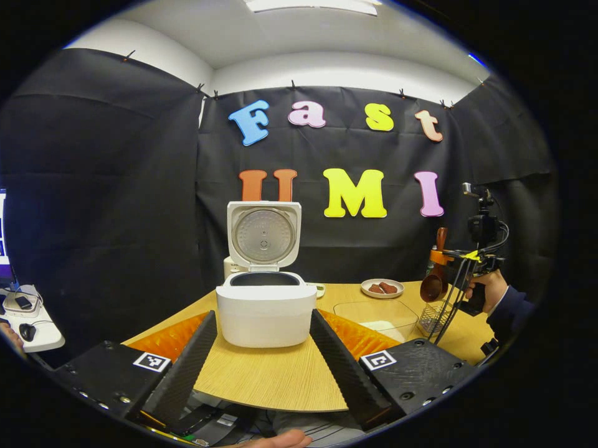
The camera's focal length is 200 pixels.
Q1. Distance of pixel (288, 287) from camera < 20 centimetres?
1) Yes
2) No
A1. 2

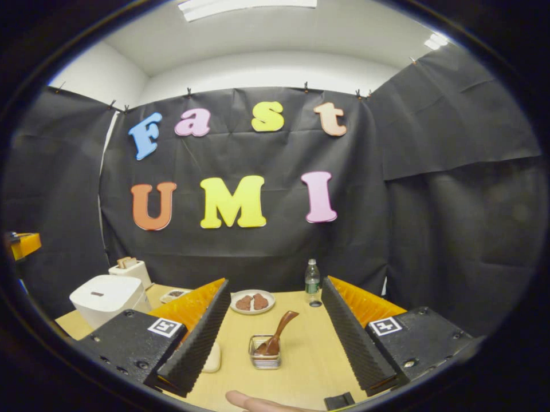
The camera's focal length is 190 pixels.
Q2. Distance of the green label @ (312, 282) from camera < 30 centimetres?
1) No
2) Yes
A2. 1

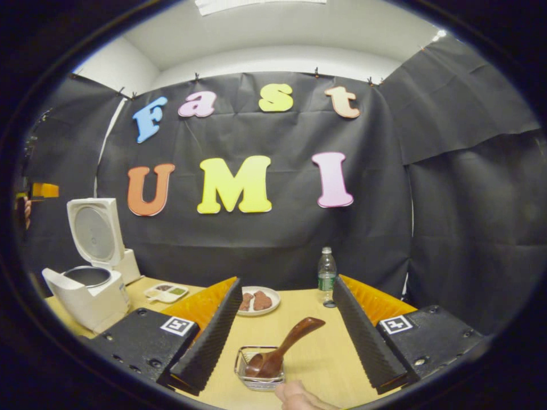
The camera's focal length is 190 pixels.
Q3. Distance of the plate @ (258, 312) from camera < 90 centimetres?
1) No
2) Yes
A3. 2

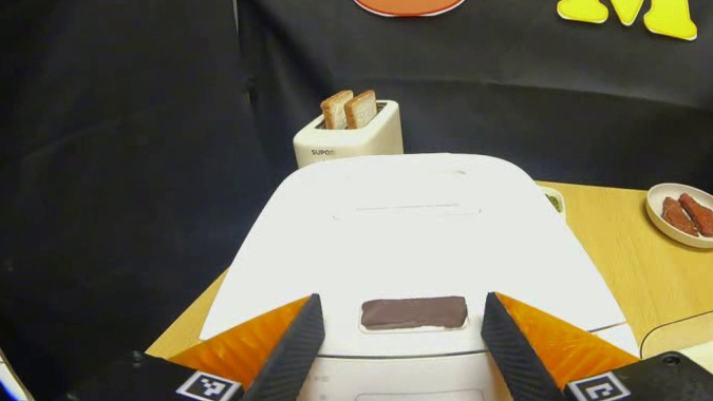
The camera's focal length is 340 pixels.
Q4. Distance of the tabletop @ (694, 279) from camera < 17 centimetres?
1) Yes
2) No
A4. 2

